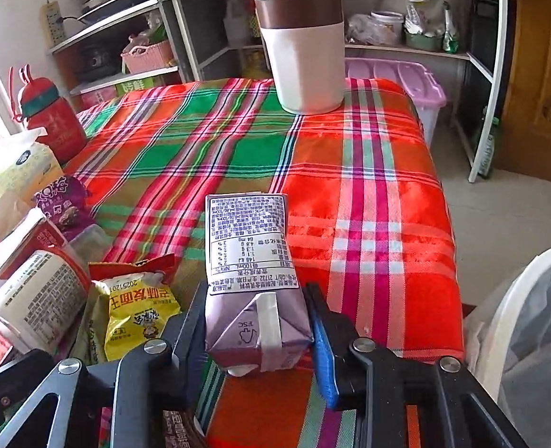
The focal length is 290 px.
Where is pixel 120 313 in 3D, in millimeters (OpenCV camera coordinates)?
(-75, 44, 125)

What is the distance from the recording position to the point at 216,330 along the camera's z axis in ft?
0.301

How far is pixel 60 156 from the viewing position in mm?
300

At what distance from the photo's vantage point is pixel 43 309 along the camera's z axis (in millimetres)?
112

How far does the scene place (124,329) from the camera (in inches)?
4.81

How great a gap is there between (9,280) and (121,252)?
0.087 metres

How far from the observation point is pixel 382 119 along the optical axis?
0.862 ft

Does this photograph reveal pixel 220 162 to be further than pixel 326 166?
Yes

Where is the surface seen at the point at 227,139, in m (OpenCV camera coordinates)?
(-0.044, -0.080, 0.267)

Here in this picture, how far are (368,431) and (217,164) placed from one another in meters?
0.226

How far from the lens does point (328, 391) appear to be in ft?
0.231

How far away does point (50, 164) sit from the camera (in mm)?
258

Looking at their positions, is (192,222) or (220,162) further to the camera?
(220,162)

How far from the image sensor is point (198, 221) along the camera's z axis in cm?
19.9

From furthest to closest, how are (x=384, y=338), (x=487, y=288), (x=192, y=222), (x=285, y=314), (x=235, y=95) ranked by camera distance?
(x=487, y=288) → (x=235, y=95) → (x=192, y=222) → (x=384, y=338) → (x=285, y=314)

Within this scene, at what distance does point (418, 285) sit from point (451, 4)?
1200 millimetres

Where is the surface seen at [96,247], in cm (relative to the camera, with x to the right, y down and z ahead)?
(-12.8, 1.7, 18.2)

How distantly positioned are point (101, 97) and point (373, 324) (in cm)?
140.1

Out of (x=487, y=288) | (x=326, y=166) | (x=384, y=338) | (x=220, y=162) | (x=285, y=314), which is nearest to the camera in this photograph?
(x=285, y=314)

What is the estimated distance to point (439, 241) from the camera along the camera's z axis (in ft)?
0.533

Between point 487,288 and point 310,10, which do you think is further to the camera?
point 487,288

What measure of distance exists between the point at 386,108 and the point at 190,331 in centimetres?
28.7

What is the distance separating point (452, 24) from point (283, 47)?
0.951m
